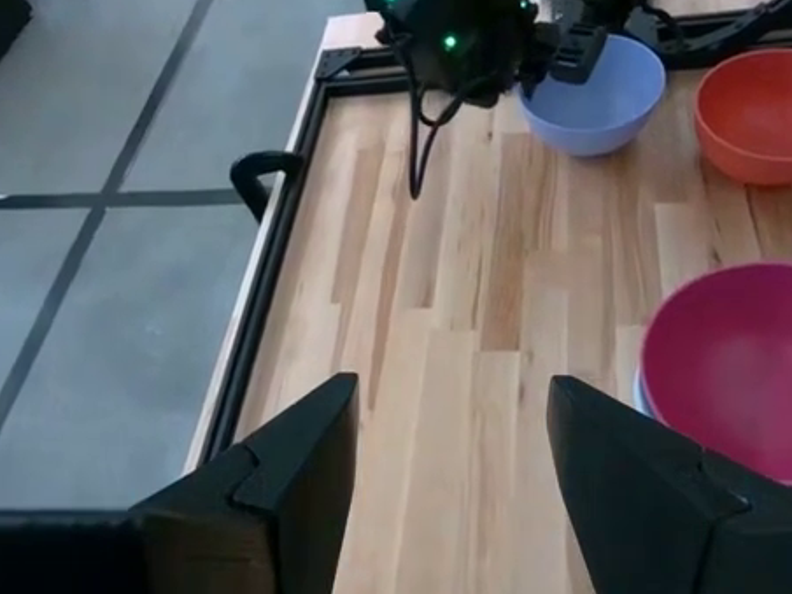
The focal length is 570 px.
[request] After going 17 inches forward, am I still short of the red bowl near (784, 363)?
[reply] nope
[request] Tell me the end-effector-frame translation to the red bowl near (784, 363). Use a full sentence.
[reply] Move the gripper 25.7 centimeters right, 12.3 centimeters down and 27.2 centimeters forward.
